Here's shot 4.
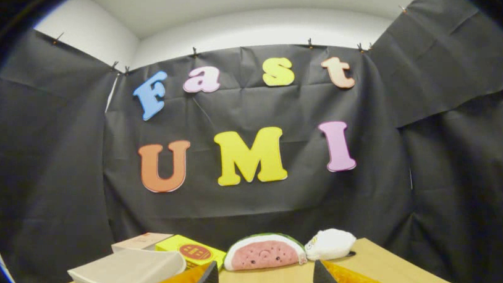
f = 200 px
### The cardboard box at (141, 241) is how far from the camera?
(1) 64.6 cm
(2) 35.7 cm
1

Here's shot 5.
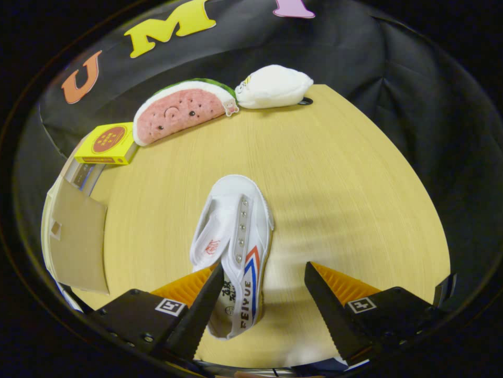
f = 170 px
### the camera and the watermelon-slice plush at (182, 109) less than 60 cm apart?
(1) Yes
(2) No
1

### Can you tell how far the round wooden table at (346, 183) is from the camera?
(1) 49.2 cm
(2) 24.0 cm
2

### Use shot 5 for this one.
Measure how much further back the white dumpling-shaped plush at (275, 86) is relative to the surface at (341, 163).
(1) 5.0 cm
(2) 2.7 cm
1

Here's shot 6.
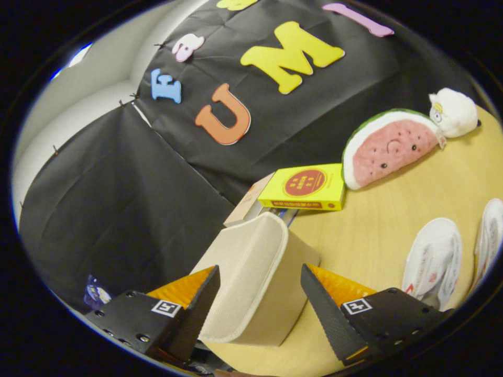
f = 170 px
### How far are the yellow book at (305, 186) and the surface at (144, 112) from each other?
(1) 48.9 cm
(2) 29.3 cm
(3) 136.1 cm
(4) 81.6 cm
3

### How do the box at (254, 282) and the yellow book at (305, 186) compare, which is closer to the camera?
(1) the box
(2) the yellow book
1

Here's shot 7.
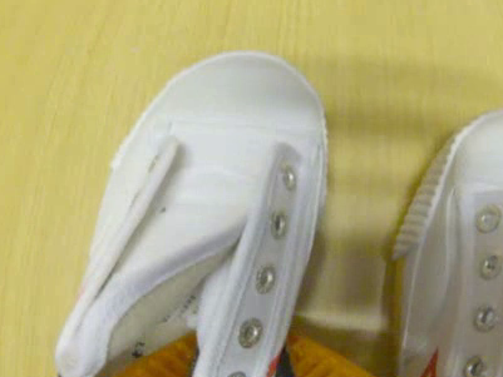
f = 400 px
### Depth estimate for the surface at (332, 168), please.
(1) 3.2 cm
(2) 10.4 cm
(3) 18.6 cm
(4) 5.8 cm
3

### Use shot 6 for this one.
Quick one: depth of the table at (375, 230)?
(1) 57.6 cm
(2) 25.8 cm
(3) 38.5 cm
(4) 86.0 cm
2

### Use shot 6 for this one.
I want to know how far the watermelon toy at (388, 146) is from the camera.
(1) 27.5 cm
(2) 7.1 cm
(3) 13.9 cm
1

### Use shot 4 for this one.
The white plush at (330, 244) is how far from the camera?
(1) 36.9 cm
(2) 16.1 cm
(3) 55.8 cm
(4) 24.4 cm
3

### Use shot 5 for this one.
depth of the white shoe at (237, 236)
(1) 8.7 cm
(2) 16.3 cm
2

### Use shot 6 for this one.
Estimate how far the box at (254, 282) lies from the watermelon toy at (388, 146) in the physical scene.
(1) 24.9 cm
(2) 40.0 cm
2

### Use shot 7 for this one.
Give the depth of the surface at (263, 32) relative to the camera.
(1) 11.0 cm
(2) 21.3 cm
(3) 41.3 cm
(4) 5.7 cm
2

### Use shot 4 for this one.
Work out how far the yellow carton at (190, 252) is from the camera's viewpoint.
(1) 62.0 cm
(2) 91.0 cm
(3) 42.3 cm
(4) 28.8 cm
1

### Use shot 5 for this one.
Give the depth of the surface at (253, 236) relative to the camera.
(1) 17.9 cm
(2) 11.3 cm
1

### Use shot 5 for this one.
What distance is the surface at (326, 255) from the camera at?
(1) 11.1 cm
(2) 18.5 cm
2

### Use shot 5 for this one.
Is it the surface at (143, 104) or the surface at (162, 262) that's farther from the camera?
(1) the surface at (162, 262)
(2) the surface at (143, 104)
2

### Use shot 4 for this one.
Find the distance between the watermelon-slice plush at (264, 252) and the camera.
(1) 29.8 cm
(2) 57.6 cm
2

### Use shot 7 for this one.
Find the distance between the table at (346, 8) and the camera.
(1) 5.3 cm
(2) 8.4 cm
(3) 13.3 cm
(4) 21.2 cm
4

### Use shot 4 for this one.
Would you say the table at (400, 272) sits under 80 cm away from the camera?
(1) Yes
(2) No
1

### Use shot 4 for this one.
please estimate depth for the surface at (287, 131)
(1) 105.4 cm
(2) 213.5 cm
1

